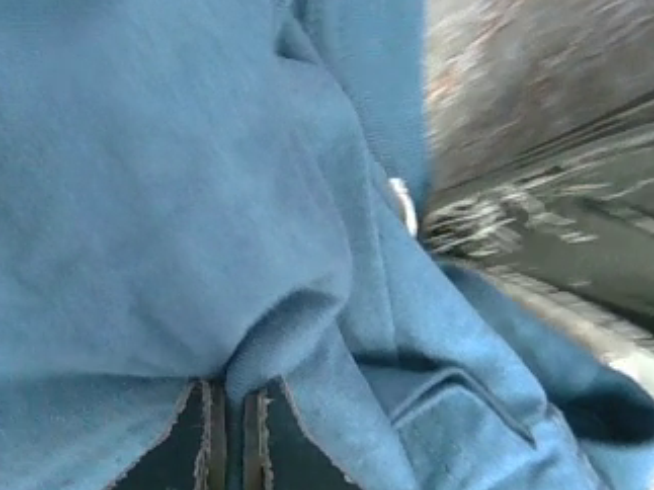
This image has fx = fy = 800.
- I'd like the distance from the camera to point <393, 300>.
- Approximately 0.175 m.
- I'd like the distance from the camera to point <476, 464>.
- Approximately 0.185 m.
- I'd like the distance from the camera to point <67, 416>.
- Approximately 0.147 m.
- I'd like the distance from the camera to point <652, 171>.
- Approximately 0.158 m.
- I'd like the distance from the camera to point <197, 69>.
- Approximately 0.140 m.
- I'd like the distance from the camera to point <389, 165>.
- Approximately 0.180 m.
